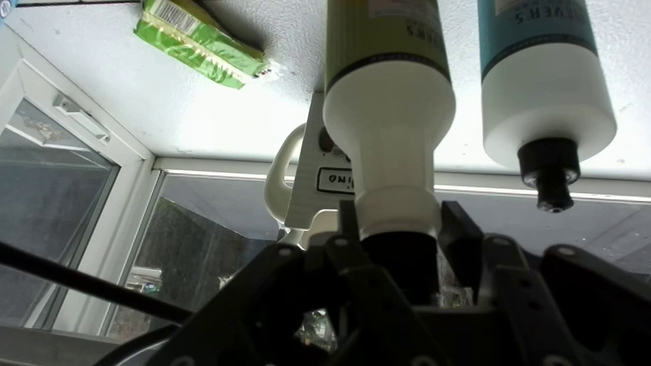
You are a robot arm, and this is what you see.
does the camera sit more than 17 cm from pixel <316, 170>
Yep.
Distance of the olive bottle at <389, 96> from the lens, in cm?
~16.3 cm.
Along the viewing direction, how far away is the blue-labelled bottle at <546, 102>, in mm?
~183 mm.
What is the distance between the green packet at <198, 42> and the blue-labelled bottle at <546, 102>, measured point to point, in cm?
~32.3 cm.
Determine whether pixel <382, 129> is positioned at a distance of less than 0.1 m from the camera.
Nope.
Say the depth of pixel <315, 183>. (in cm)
~39.6 cm.
